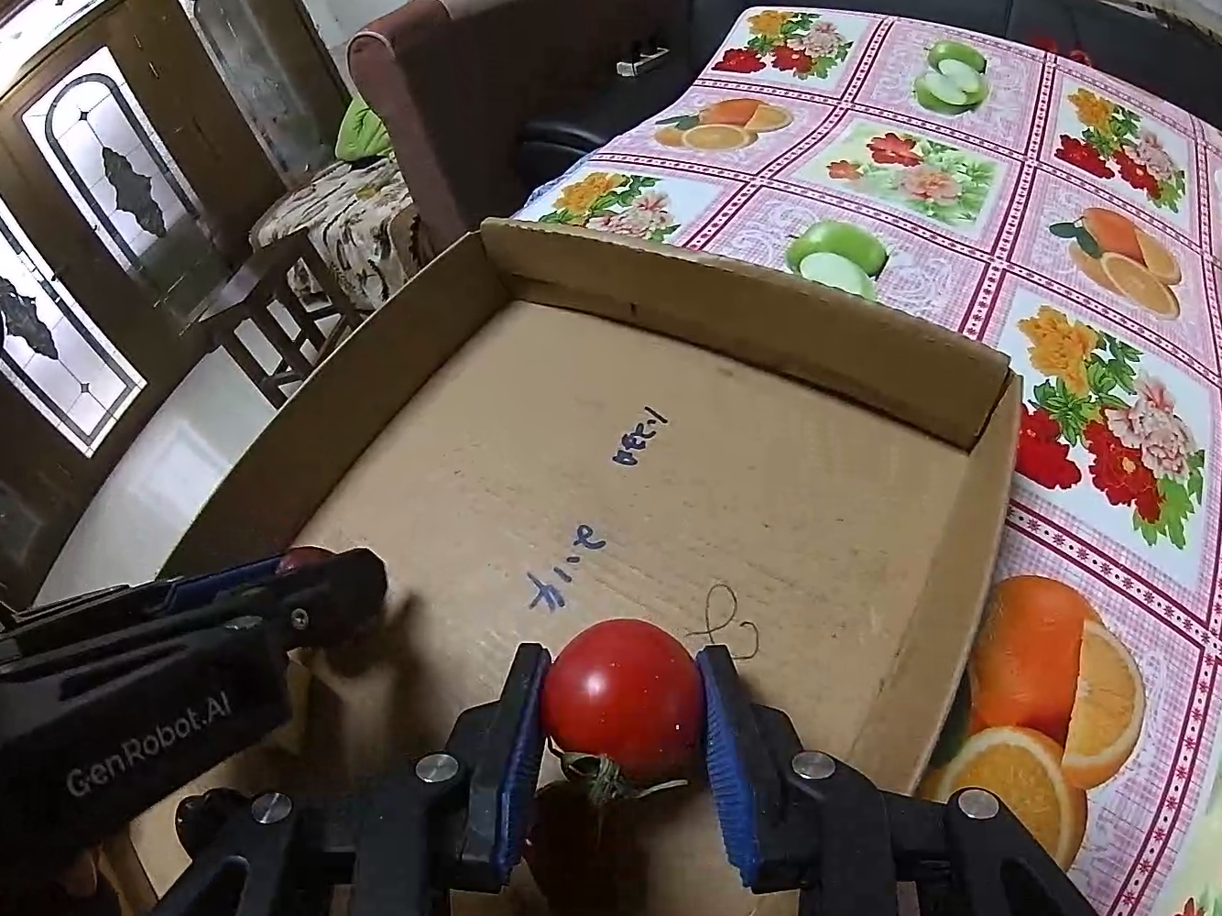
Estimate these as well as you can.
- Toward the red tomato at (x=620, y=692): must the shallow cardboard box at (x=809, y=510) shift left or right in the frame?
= left
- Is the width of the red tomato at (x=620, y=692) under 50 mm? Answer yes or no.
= Yes.
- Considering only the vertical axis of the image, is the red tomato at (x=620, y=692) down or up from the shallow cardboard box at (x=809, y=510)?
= down
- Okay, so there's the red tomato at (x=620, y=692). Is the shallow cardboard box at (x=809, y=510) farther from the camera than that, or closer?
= farther
